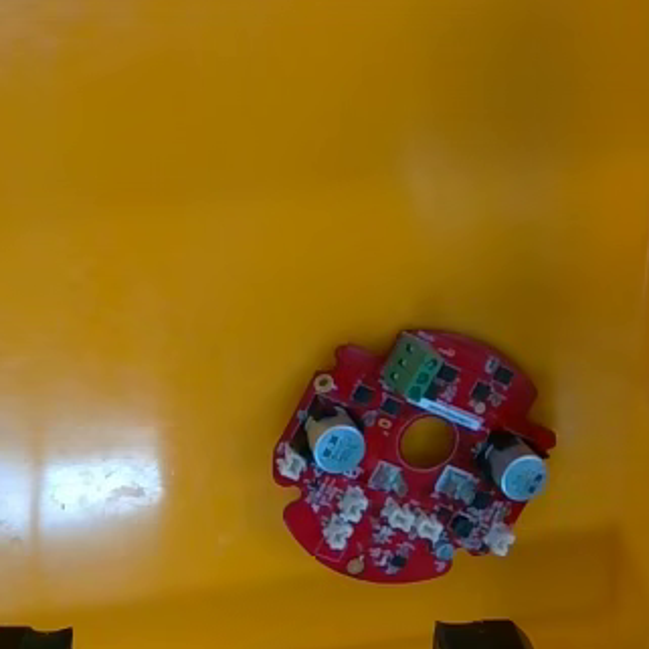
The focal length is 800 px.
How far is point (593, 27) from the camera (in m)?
0.216
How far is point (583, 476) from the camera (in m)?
0.281
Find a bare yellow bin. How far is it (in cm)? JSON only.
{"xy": [91, 128], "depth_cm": 21.4}
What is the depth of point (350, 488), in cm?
25.6
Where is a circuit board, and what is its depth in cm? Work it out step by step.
Pixel: (354, 496)
Endpoints: (351, 574), (475, 340)
Size in pixels = √((475 - 351)² + (574 - 340)²) = 265 px
Physical size ≈ 8.9 cm
Depth = focal length · physical size / size in pixels = 800 · 8.9 / 265 = 26.9 cm
